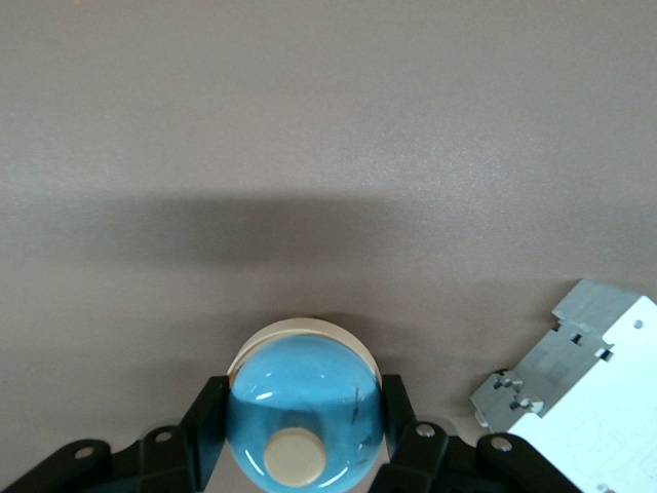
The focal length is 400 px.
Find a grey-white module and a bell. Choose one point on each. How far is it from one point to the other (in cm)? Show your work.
Grey-white module: pixel (574, 359), depth ≈ 14.7 cm
Bell: pixel (304, 421), depth ≈ 12.7 cm
Gap across the image ≈ 10.1 cm
Depth gap = 14.7 - 12.7 = 2.0 cm
Straight-line distance = sqrt(gap across the image^2 + depth gap^2) = sqrt(10.1^2 + 2.0^2) = 10.3 cm
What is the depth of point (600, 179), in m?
0.163
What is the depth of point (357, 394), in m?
0.133
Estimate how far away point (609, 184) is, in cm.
16.3
